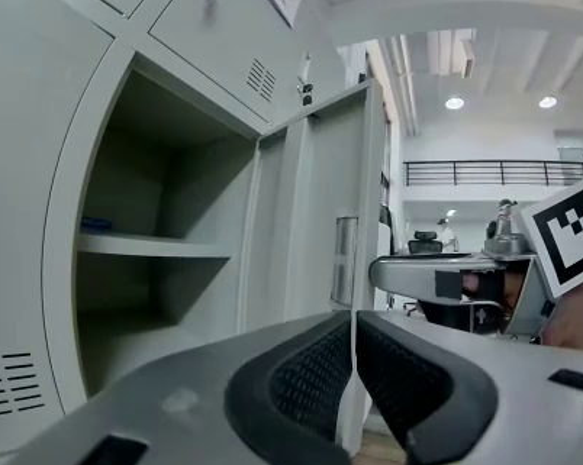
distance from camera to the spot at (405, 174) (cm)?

577.6 cm.

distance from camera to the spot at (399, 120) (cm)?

540.7 cm.

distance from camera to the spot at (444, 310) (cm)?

16.8 cm.

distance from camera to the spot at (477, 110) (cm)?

410.2 cm.

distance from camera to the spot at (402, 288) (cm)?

15.8 cm.

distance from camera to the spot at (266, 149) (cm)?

38.9 cm.

